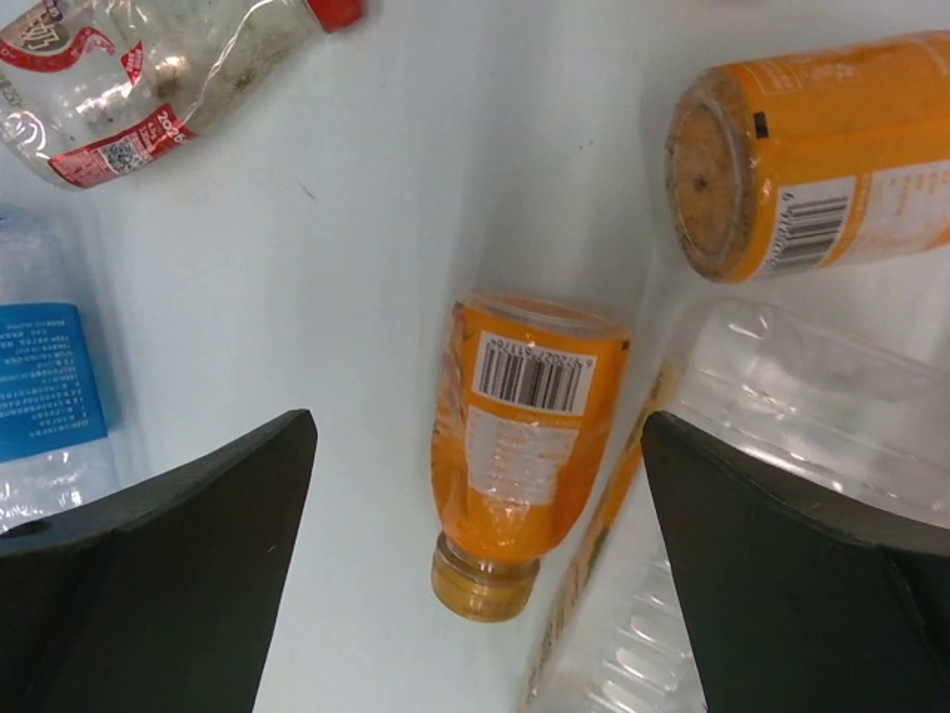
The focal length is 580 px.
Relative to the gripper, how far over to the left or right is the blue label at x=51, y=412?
Left by 182 millimetres
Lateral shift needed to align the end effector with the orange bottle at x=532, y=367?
Right by 16 millimetres
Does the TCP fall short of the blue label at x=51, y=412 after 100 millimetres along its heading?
No
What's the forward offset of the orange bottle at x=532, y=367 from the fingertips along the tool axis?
~27 millimetres
